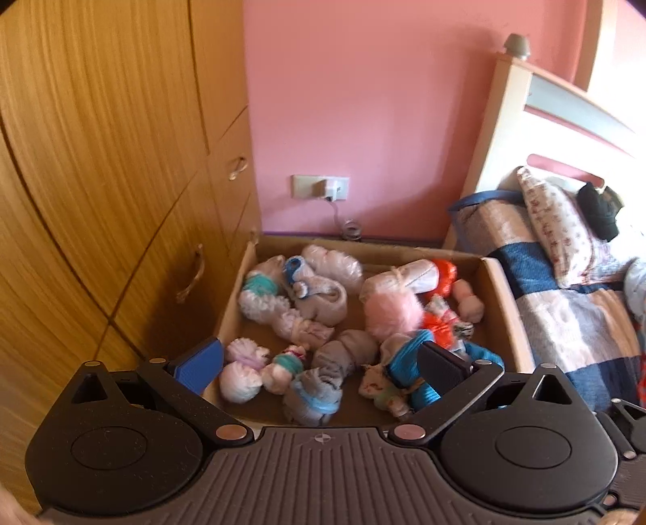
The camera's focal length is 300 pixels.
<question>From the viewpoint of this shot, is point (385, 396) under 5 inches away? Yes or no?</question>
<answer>No</answer>
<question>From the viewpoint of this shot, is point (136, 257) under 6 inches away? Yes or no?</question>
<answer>No</answer>
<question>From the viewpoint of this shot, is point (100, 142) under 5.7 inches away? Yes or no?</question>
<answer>No</answer>
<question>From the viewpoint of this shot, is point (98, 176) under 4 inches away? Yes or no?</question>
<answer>No</answer>
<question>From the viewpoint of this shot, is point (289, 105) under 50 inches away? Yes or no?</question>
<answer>Yes</answer>
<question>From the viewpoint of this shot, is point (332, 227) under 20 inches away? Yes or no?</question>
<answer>No</answer>
